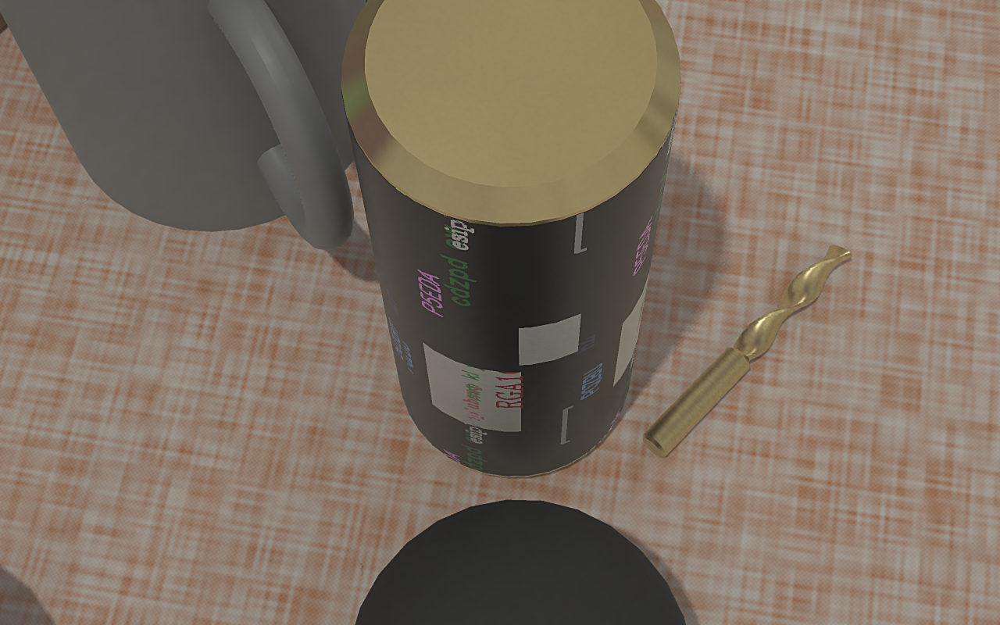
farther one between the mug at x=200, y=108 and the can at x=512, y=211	mug
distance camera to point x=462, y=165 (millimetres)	235
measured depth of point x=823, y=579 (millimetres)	345
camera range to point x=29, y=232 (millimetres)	381
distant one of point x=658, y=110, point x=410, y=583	point x=410, y=583
